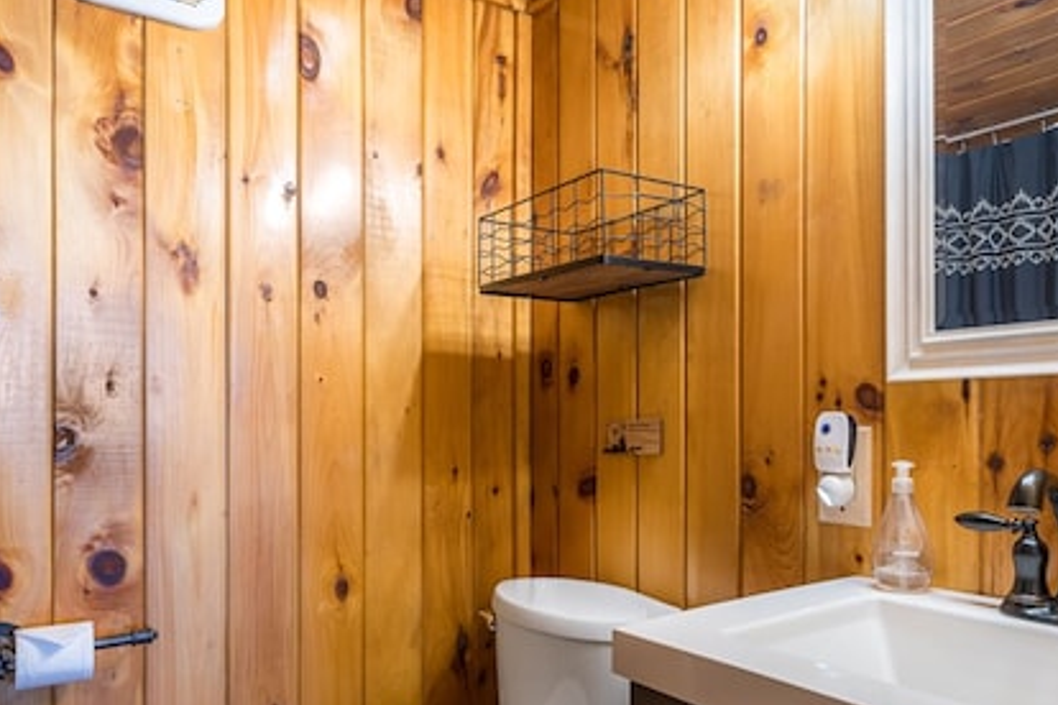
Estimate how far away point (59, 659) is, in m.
1.205
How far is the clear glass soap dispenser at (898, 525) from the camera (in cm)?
107.0
